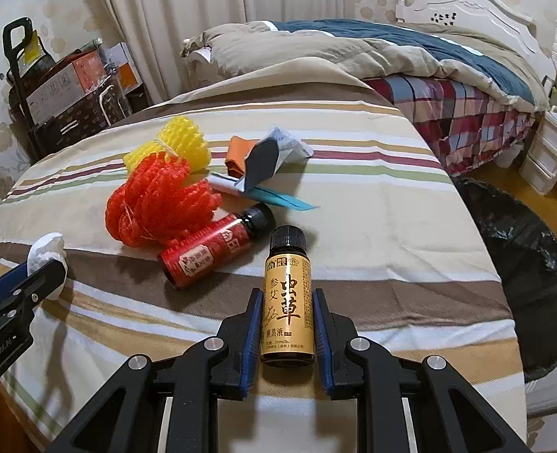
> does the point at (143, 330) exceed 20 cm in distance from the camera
No.
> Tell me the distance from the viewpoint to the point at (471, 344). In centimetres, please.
9.3 cm.
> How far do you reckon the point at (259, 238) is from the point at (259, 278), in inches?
0.9 in.
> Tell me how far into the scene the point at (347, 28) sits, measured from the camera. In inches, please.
38.0 in.
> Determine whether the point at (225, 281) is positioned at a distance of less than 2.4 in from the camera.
No.
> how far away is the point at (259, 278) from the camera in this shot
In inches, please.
5.4 in.
